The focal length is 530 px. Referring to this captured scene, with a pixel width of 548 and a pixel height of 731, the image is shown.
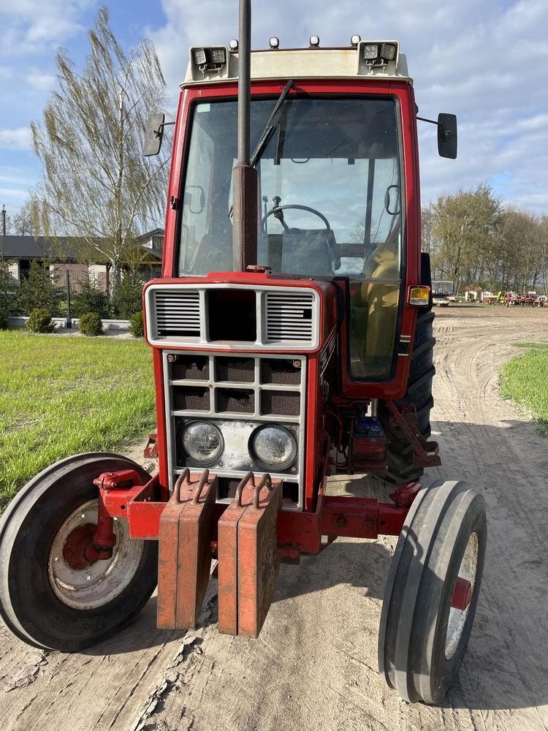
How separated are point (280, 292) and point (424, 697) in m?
1.71

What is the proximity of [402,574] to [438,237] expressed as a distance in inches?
1729

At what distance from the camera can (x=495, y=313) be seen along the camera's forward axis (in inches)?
1196

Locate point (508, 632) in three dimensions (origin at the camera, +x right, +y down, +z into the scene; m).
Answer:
(1.22, 1.38, 2.72)

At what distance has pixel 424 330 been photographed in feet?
14.6

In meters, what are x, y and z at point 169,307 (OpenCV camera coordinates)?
(-0.44, -0.25, 2.22)

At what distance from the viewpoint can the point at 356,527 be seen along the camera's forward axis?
2.43 m

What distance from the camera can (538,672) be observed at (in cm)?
243

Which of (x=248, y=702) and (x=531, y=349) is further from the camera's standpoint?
(x=531, y=349)

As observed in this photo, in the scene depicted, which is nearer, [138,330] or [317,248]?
[317,248]

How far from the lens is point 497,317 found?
27562mm

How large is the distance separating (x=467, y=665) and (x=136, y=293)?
16.5m

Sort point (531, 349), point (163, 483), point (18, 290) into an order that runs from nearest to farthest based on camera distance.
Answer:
point (163, 483), point (531, 349), point (18, 290)

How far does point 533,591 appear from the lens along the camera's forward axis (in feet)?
10.1

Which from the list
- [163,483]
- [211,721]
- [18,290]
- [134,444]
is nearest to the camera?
[211,721]

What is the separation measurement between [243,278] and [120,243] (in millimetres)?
21619

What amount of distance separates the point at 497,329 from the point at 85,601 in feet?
70.7

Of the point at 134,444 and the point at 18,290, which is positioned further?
the point at 18,290

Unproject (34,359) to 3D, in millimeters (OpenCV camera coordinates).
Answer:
(-4931, -128, 10828)

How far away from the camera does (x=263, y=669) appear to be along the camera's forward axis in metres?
2.39

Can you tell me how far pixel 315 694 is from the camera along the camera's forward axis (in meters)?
2.25

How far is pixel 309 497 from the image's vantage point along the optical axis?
2.36 metres

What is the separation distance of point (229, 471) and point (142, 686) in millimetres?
993
